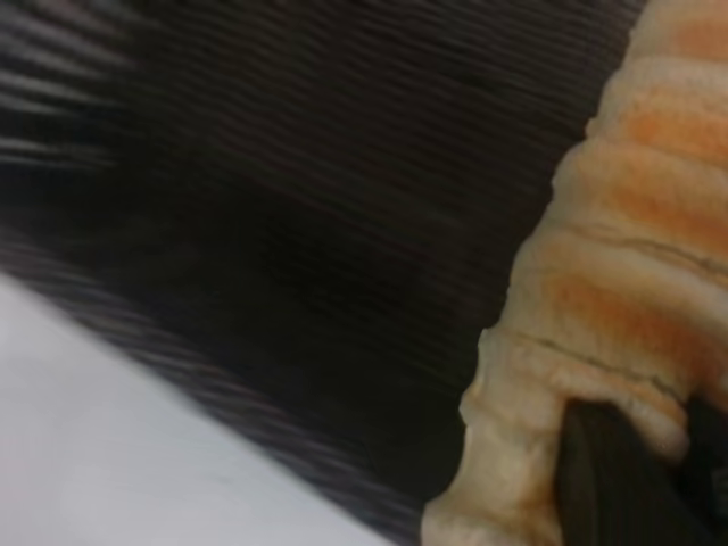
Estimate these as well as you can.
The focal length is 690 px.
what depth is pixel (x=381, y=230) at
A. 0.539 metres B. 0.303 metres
B
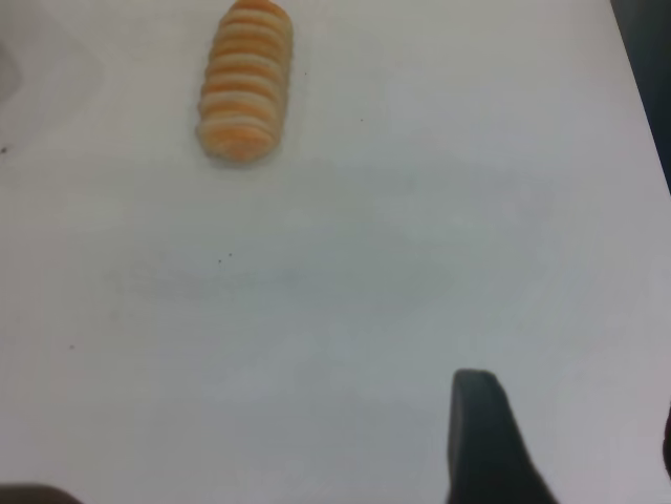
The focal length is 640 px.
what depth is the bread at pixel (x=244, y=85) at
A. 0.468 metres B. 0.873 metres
A
